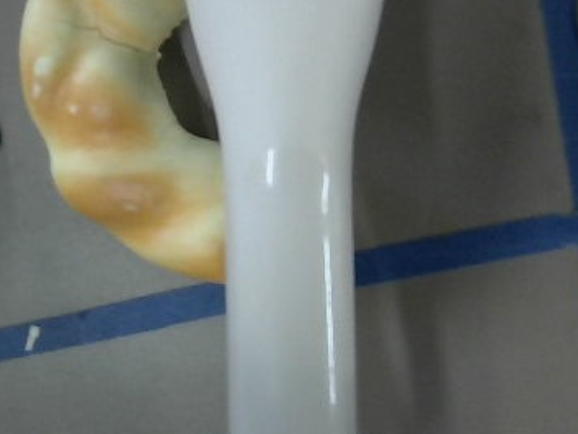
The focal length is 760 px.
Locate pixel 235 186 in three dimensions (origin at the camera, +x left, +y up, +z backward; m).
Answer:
(0.010, 0.006, -0.139)

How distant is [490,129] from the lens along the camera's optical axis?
19.3 centimetres

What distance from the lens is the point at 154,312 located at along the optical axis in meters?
0.21

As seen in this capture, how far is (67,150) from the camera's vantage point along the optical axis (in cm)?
18.1

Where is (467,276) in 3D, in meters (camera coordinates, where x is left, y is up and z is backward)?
(-0.046, -0.016, -0.202)

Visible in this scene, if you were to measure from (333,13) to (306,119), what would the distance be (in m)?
0.02

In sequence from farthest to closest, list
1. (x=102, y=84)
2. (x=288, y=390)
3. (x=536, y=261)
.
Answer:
(x=536, y=261) > (x=102, y=84) > (x=288, y=390)

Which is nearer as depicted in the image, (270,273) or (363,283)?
(270,273)

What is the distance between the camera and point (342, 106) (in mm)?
138

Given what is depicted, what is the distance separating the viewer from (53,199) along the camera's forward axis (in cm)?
20.3

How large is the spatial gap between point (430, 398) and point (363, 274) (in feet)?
0.13

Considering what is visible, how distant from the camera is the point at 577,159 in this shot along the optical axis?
0.20 metres

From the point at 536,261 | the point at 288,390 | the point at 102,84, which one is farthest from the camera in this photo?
the point at 536,261

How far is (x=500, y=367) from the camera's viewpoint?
207 millimetres

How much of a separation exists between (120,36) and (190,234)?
0.05 m

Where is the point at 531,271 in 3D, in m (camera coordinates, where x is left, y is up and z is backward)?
(-0.062, -0.014, -0.202)

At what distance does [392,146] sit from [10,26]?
10.4cm

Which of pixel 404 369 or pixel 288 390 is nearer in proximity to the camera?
pixel 288 390

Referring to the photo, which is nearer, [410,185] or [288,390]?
[288,390]

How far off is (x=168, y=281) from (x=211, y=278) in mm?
27

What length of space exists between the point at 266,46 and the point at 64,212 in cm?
9.5

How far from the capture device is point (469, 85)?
0.19m

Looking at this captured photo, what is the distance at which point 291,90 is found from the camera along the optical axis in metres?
0.14
